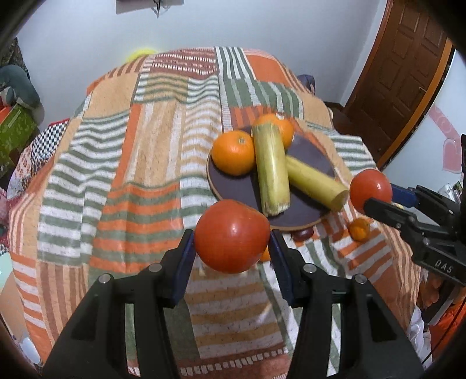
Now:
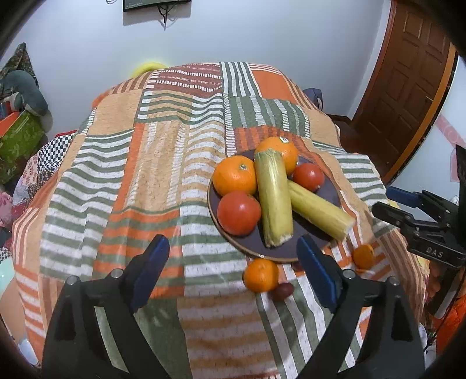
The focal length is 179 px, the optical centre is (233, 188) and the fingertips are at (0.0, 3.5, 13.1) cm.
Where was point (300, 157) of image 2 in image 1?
[295, 136]
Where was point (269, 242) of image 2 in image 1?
[267, 211]
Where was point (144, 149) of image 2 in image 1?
[142, 128]
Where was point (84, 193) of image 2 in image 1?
[81, 173]
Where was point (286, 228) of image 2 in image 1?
[283, 196]
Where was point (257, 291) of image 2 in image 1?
[259, 262]
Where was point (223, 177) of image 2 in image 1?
[222, 150]
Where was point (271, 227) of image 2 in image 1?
[268, 196]
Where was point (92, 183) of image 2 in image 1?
[90, 163]
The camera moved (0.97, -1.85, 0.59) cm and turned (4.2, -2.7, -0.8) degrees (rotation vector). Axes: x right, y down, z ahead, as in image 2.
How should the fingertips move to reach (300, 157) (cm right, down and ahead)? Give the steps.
Match in image 1: (295, 136)
Lens distortion: small
With the camera's turn undone = (295, 136) rotated by (-4.2, 2.7, 0.8) degrees = (304, 150)
Disparity in y = 150 - 157 = -7 px, too small to triangulate
Depth: about 29.2 cm
Right of the camera: about 11.5 cm
Down from the camera: about -5.2 cm
From the fingertips = (right, down, depth) - fingertips = (11.5, -5.2, 29.2) - (0.0, 3.5, 13.1) = (11.5, -8.7, 16.1) cm
Between the fingers? no
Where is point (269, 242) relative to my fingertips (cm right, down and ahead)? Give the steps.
Match in image 1: (267, 211)
Lens distortion: too large to triangulate
Depth: about 18.7 cm
Right of the camera: about 3.9 cm
Down from the camera: about 6.0 cm
From the fingertips = (right, down, depth) - fingertips = (3.9, 6.0, 18.7) - (0.0, 3.5, 13.1) = (3.9, 2.5, 5.6) cm
Between the fingers? no
